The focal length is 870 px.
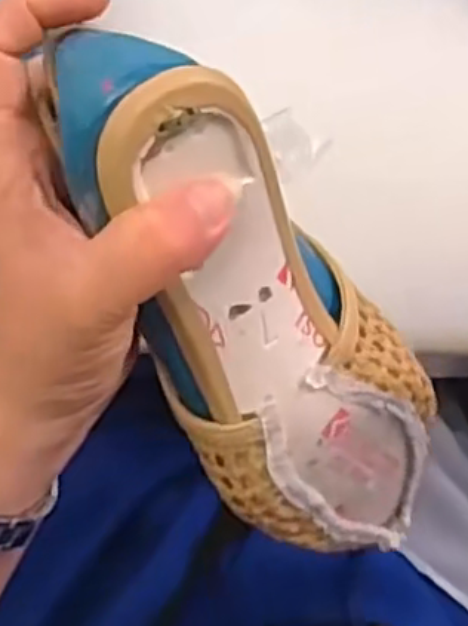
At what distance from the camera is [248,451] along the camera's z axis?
0.30 meters

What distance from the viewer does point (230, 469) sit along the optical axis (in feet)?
0.98

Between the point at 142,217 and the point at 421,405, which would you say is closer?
the point at 142,217

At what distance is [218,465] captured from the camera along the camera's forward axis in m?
0.30

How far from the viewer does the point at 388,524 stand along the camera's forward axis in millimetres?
401

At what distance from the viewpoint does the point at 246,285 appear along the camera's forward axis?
275 millimetres

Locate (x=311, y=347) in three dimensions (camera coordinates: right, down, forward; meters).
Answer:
(0.026, 0.011, 0.293)

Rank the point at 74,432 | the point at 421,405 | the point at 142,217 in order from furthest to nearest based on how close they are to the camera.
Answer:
the point at 421,405, the point at 74,432, the point at 142,217

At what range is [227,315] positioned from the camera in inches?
10.83

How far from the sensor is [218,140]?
0.804 feet

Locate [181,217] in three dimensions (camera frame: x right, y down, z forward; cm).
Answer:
(-1.4, -2.6, 23.5)

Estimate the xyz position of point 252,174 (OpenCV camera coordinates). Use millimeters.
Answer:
(5, -41, 255)

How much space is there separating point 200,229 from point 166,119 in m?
0.03

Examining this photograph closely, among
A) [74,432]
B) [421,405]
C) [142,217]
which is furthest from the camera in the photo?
[421,405]

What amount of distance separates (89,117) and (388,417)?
0.511 ft

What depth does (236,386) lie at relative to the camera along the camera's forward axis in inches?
11.25

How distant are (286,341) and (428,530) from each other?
257 millimetres

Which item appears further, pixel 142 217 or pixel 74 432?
pixel 74 432

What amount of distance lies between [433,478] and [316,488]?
0.696ft

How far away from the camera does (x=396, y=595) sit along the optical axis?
0.46m

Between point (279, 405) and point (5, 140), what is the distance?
0.12 metres

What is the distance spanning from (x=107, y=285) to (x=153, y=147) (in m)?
0.04
